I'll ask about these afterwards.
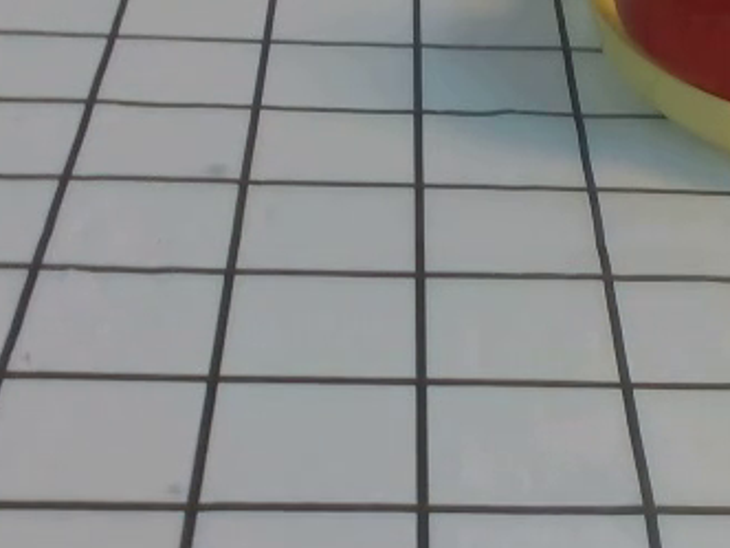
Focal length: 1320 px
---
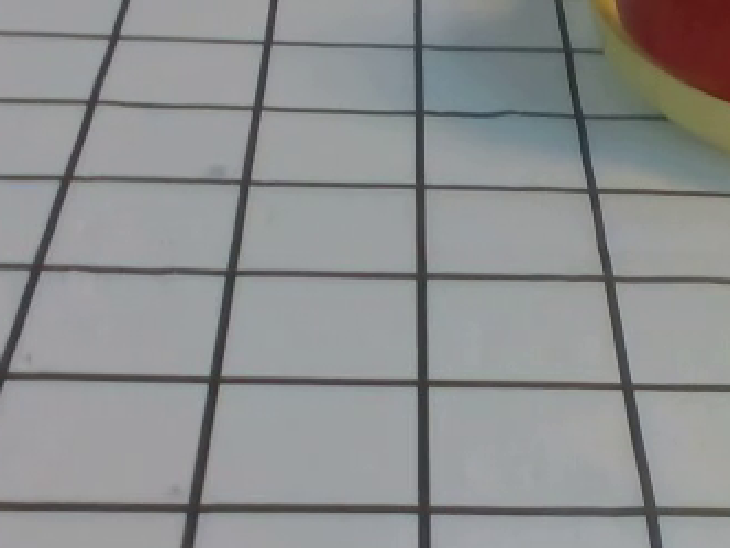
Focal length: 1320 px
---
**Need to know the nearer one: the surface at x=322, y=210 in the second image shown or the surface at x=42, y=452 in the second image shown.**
The surface at x=42, y=452 in the second image shown.

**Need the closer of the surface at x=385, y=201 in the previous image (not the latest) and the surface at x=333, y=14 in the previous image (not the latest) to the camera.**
The surface at x=385, y=201 in the previous image (not the latest).

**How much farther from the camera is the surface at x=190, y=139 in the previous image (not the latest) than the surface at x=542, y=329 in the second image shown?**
67 mm.

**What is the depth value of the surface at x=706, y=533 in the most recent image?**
272 mm.

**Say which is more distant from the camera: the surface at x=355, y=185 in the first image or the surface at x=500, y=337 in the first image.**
The surface at x=355, y=185 in the first image.

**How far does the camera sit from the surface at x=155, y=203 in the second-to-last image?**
369 mm.

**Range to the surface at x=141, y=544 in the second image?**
276 mm.

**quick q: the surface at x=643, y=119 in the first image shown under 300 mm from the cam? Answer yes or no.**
No.

